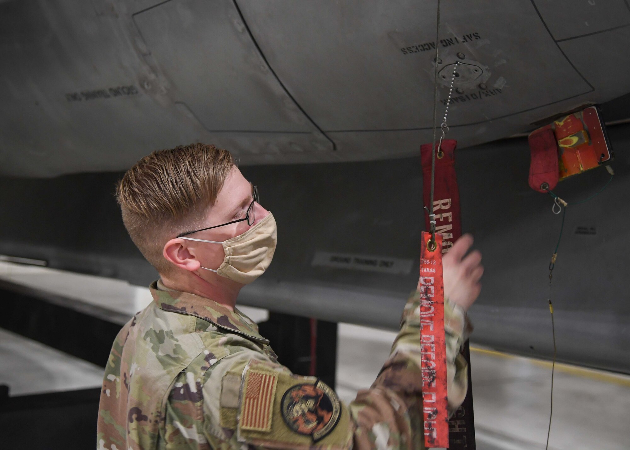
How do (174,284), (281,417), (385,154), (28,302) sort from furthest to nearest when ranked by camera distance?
(28,302)
(385,154)
(174,284)
(281,417)

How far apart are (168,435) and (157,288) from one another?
0.33 m

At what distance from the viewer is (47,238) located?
3.93 m

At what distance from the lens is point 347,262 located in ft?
7.79

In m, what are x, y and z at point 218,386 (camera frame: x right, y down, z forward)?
(-0.16, 0.26, 0.91)

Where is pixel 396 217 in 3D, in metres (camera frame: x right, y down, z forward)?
(0.33, -0.03, 2.27)

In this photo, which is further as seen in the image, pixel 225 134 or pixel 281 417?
pixel 225 134

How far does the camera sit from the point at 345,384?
4945 millimetres

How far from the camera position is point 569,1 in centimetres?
124

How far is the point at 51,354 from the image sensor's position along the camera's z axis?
5820mm

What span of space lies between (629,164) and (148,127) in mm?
1824

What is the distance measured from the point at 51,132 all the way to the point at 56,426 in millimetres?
1494

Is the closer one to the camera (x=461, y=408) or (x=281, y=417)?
(x=281, y=417)

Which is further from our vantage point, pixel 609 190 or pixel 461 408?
pixel 609 190

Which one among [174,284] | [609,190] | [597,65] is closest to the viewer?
[174,284]

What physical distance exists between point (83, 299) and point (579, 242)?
949 centimetres

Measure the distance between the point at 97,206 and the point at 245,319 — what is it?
9.29 ft

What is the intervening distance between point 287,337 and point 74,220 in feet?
5.47

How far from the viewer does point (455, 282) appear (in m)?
1.02

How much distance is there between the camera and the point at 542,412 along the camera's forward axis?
4461mm

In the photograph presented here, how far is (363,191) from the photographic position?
2.40 meters

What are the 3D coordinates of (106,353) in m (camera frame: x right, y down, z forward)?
(-1.68, 1.04, 4.51)

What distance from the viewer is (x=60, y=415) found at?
9.34ft
